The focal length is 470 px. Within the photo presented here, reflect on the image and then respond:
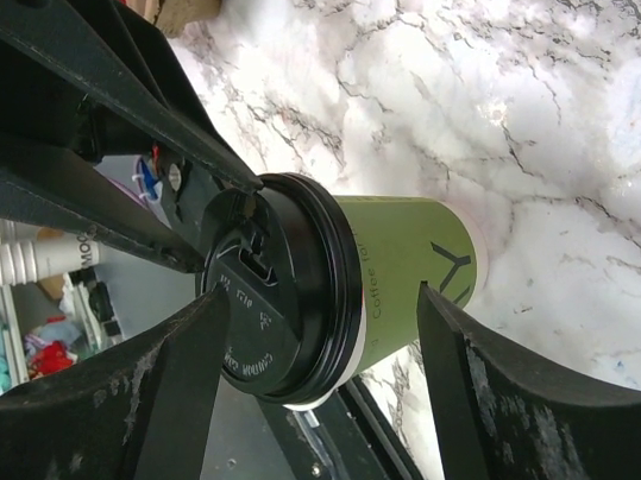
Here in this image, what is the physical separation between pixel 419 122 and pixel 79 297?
7.767ft

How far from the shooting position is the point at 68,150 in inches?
7.17

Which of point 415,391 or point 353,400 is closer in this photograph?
point 415,391

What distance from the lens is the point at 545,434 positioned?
0.057m

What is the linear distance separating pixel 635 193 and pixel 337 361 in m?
0.132

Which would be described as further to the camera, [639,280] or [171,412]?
[639,280]

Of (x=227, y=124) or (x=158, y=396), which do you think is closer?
(x=158, y=396)

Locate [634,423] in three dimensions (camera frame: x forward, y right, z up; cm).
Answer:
(4.3, 3.0, -1.8)

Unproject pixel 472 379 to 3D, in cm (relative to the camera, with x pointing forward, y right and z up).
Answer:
(8.8, 2.9, -2.7)

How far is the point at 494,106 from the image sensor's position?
0.711ft

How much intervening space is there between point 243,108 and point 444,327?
33.6 centimetres

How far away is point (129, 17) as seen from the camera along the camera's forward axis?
0.166 m

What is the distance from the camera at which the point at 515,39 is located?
0.204 m

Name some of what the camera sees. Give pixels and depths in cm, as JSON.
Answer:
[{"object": "table", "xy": [528, 94], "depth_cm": 20.2}, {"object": "takeout coffee", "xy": [403, 266], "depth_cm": 17.8}]

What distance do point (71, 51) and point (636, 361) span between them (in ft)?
0.741

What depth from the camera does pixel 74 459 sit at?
0.214ft

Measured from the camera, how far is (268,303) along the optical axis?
0.164 m

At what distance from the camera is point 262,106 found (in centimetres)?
37.9
